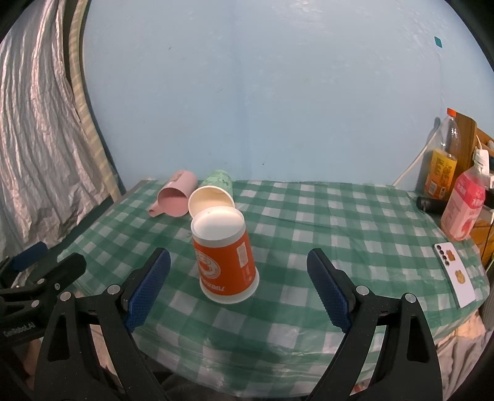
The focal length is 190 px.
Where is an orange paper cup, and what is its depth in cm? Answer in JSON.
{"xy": [228, 273], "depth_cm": 20.6}
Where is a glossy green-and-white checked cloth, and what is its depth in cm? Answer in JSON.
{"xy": [271, 344], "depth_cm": 17.4}
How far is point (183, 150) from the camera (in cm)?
51.5
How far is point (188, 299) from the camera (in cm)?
23.6
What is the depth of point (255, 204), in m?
0.42
